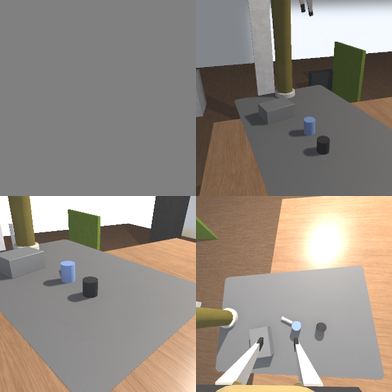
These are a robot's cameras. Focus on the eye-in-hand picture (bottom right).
Query: Could you estimate how far the battery at [287, 320] is from the camera?
1. 0.108 meters 2. 0.292 meters 3. 0.482 meters 4. 0.177 meters
Result: 3
Query: Depth-wise, which is further back, the cylinder at [296, 325] or point [211, 267]?
1. the cylinder at [296, 325] 2. point [211, 267]
Result: 2
Query: How far does the camera sit from point [248, 198]?
1. 1.870 meters 2. 3.252 meters
Result: 1
Query: Could you tell me how far apart the battery at [287, 320] and the cylinder at [296, 325] really are?
1. 0.033 meters 2. 0.056 meters
Result: 2
Query: What is the true 3D distance from the box at [267, 340] to point [260, 326]?
1. 0.049 meters 2. 0.086 meters 3. 0.016 meters 4. 0.028 meters
Result: 2
Query: Of the box at [267, 340] and point [200, 240], which one is farther from the camera?
1. the box at [267, 340] 2. point [200, 240]
Result: 2
Query: Find the distance between point [372, 242] and the camera.
1. 1.215 meters 2. 0.809 meters 3. 1.825 meters 4. 0.539 meters
Result: 4
Query: If I'm looking through this camera, how far away is point [330, 383]?
1. 0.430 meters 2. 0.203 meters
Result: 1
